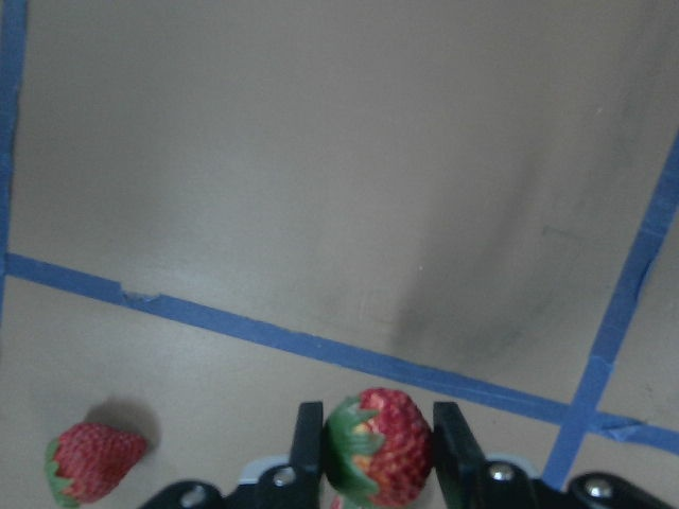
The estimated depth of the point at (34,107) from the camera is 19 cm.
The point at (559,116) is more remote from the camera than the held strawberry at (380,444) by 4 cm.
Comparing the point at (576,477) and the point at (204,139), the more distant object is the point at (204,139).
